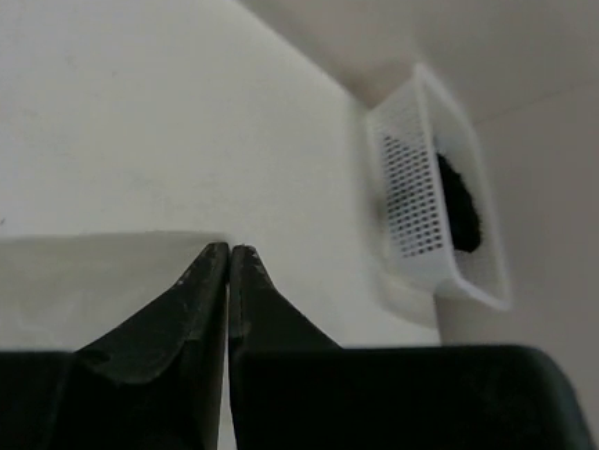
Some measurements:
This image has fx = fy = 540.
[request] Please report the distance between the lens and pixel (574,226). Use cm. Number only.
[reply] 87.0
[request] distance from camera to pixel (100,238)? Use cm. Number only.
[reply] 39.5
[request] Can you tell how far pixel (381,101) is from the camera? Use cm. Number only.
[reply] 88.2
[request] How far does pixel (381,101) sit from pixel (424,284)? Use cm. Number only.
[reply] 29.7
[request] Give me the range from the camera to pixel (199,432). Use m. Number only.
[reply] 0.077
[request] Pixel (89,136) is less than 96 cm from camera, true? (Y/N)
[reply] Y
